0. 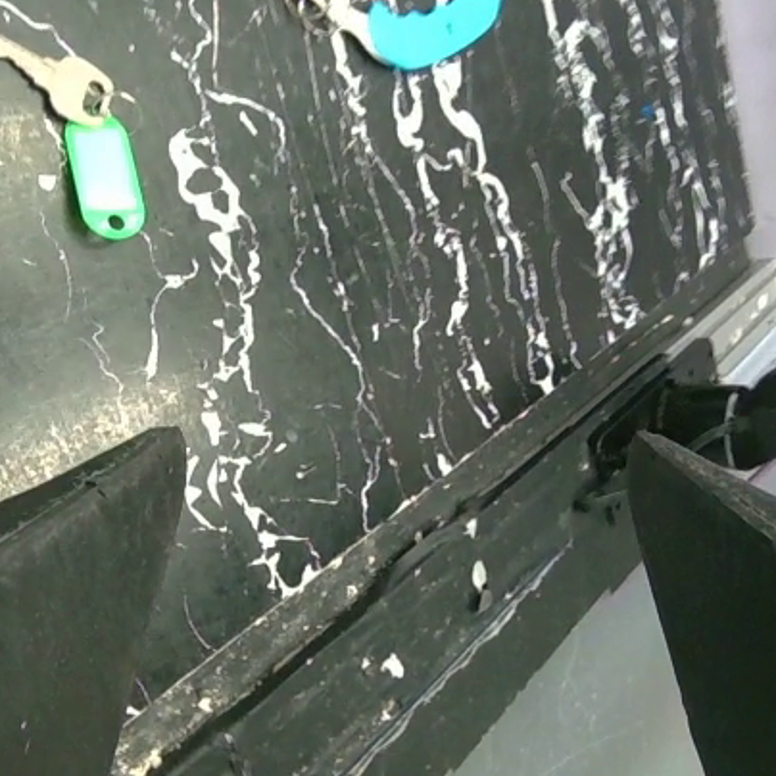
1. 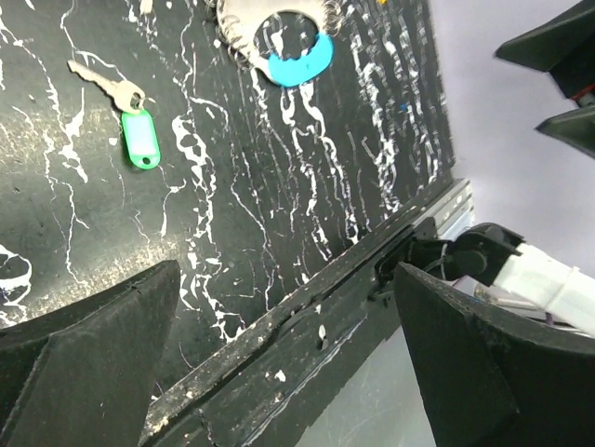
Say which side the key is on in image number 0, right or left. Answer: left
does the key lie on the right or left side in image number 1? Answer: left
